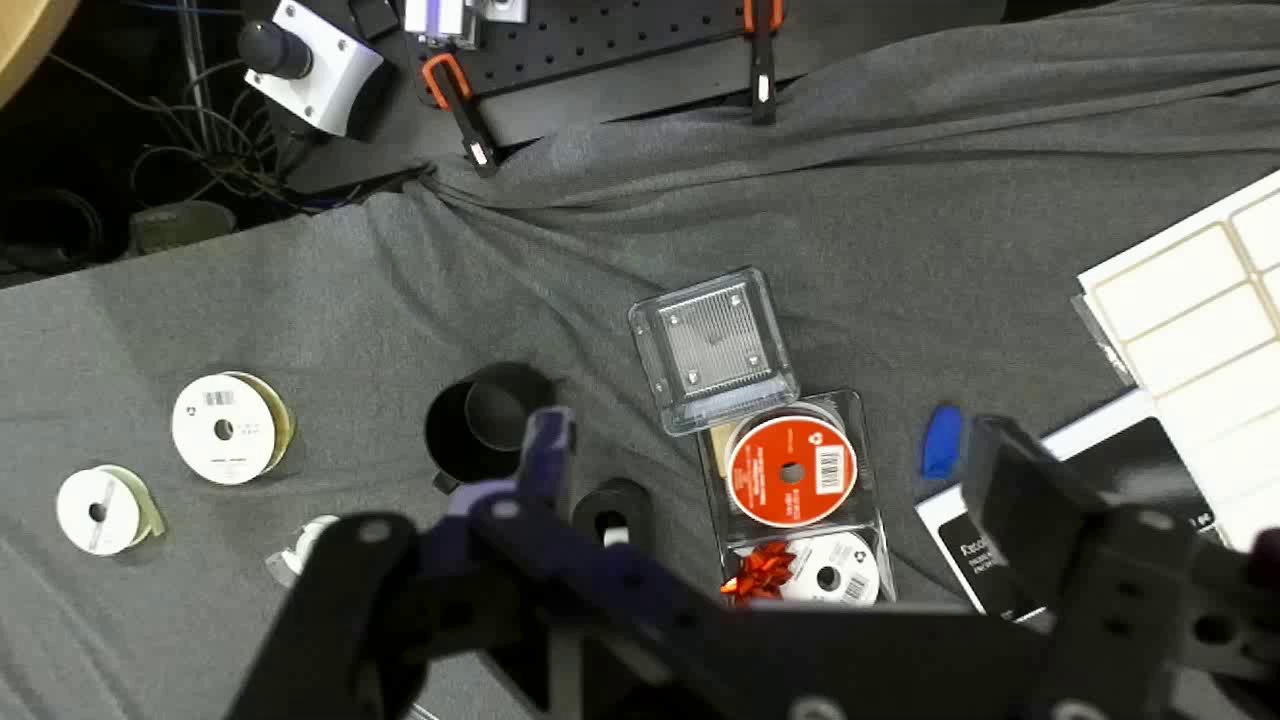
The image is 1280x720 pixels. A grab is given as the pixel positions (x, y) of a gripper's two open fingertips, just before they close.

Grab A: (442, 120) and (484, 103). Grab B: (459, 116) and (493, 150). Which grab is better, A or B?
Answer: A

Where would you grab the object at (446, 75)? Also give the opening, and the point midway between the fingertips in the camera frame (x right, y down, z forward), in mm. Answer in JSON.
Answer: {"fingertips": [[449, 129], [490, 108]], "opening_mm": 39, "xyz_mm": [-141, -204, 608]}

